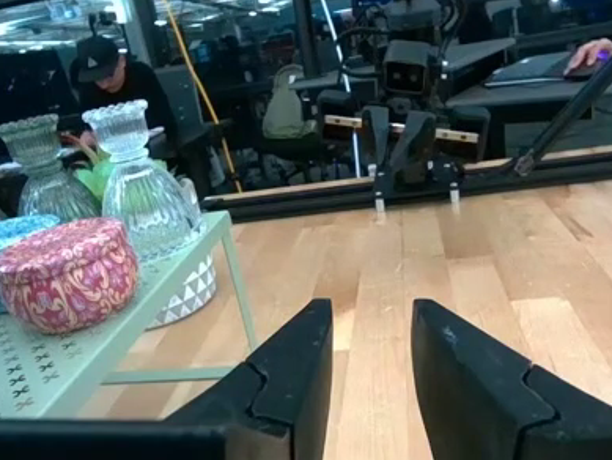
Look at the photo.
The separation between the fingertips and the pink tin at (66, 271) measures 17.2 cm.
